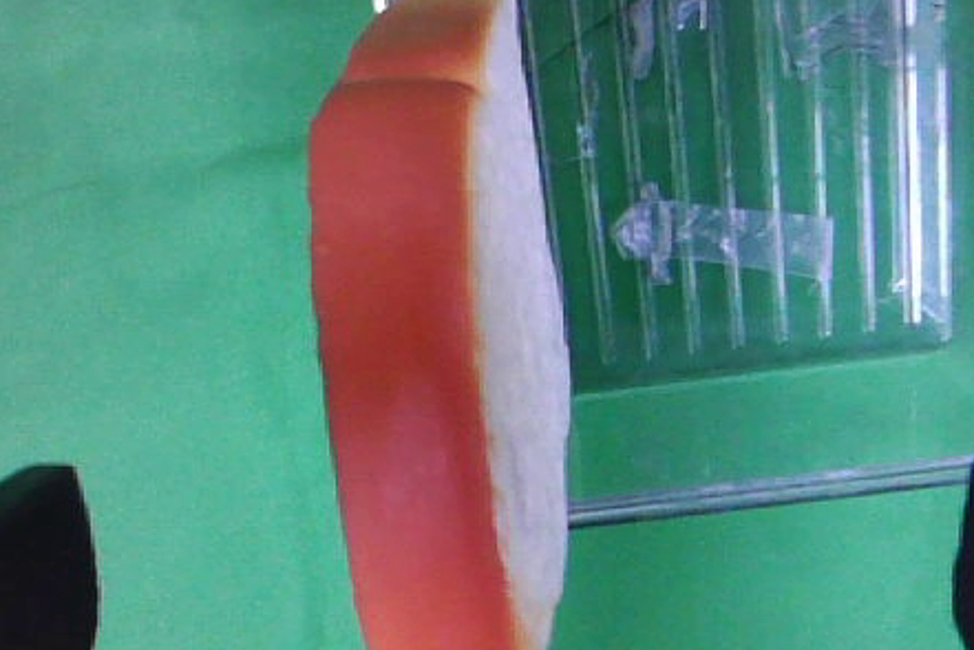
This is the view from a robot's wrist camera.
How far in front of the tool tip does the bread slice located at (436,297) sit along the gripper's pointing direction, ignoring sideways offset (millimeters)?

17

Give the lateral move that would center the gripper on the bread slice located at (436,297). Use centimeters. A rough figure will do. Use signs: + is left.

+1

